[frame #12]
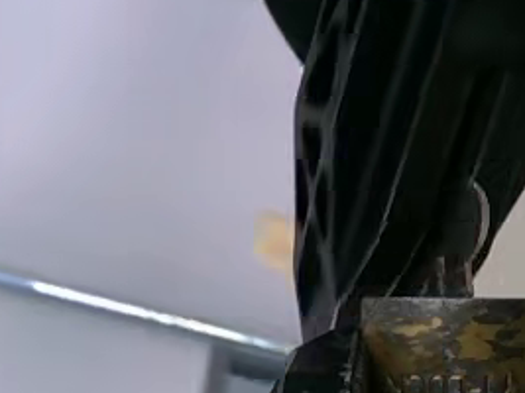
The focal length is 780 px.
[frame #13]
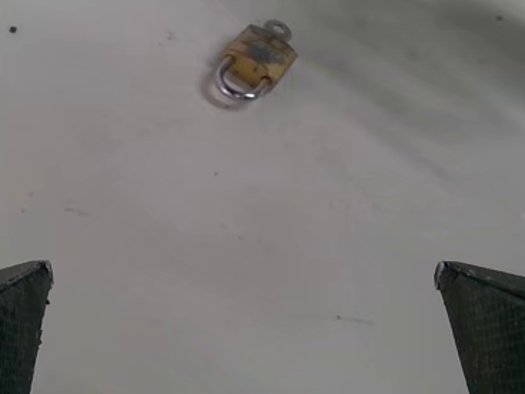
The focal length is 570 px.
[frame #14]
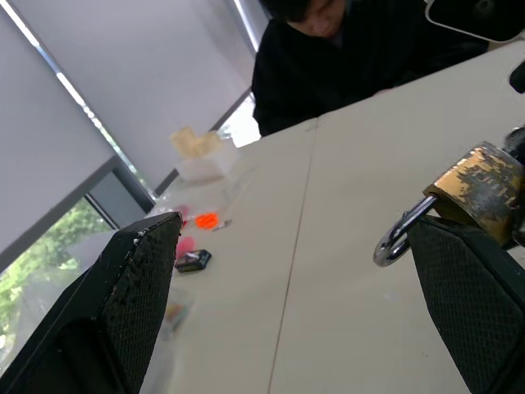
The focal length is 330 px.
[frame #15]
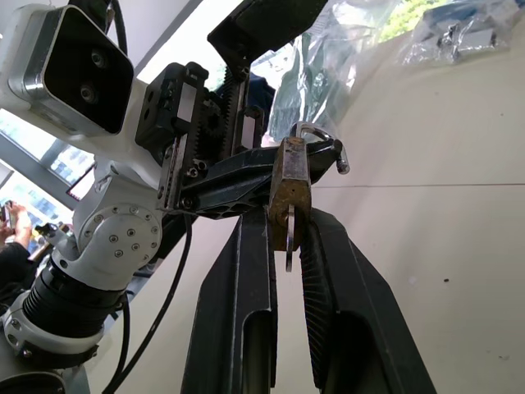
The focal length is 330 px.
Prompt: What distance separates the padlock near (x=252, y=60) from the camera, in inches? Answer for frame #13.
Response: Approx. 8.5 in.

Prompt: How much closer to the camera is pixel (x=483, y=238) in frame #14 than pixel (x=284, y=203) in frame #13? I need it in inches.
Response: 4.4 in.

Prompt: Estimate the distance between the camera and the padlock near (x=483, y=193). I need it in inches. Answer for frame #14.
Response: Approx. 3.5 in.

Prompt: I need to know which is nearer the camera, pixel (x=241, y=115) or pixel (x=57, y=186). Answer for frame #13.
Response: Pixel (x=57, y=186).

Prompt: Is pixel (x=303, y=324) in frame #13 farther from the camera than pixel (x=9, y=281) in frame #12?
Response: Nope.

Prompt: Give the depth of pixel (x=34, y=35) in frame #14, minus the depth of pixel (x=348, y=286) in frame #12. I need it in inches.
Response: 26.7 in.

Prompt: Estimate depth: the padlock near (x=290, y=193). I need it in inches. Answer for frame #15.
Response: Approx. 3.3 in.

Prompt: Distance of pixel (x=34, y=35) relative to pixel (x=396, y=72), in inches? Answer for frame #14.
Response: Approx. 35.6 in.

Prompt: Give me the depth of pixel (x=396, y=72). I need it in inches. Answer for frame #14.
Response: Approx. 31.9 in.

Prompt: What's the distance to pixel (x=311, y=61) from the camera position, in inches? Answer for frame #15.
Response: Approx. 21.0 in.

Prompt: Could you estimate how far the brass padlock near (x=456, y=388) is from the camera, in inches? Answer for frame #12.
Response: Approx. 3.5 in.

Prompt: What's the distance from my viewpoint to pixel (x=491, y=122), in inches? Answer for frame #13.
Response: Approx. 10.2 in.

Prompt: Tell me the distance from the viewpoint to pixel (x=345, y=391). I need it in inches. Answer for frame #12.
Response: Approx. 2.9 in.

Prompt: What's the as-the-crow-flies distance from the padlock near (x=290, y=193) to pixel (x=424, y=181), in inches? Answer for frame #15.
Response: Approx. 10.1 in.

